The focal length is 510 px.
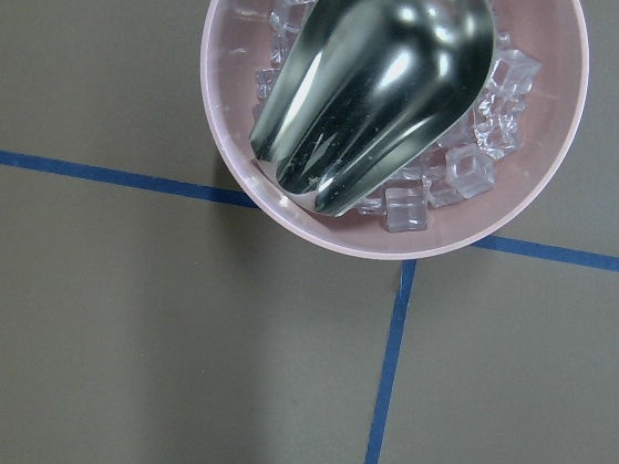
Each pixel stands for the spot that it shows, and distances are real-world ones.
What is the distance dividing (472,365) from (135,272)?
253 mm

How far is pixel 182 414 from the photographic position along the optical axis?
1.227 ft

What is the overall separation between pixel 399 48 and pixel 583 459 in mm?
320

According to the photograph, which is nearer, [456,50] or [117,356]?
[456,50]

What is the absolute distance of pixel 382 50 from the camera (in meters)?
0.28

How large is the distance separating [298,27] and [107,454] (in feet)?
1.08

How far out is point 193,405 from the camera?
0.37 m

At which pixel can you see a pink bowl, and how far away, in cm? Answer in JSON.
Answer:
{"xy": [546, 145], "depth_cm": 28.4}

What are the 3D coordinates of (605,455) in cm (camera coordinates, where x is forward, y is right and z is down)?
(37.3, 21.6, 16.4)

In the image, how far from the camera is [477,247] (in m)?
0.37

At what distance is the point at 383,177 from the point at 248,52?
0.377 feet

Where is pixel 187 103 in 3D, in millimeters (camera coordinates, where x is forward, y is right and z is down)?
(365, -87, -91)

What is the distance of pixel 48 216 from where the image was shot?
36.9cm

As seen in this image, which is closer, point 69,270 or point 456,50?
point 456,50

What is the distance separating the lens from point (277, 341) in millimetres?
371

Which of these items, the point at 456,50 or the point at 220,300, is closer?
the point at 456,50

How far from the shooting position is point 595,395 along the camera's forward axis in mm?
371

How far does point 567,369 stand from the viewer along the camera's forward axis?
0.37 metres
